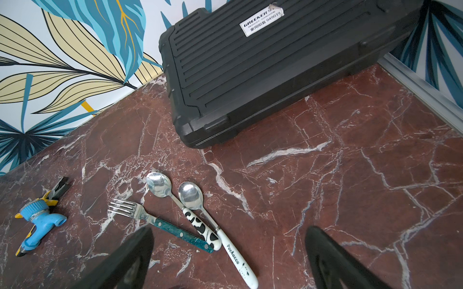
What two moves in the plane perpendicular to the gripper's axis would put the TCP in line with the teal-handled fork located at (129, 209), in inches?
left by 7.7, then down by 6.5
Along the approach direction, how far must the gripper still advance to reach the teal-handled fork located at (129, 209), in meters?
0.167
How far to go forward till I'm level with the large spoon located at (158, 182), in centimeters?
16.8
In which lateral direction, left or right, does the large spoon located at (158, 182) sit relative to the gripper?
left
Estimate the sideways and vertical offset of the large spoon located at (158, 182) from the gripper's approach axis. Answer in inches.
left by 5.0, then down by 4.1
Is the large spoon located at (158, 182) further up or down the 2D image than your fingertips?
up
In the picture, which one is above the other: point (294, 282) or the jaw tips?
the jaw tips
